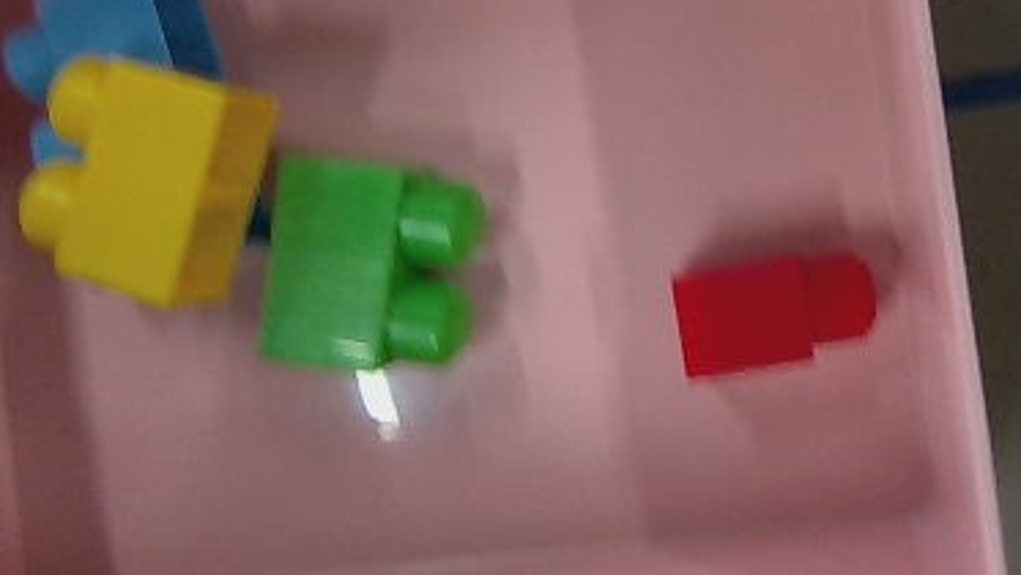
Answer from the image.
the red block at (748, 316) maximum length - 6 centimeters
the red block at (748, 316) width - 3 centimeters
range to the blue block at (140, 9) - 39 centimeters
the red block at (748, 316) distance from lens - 37 centimeters
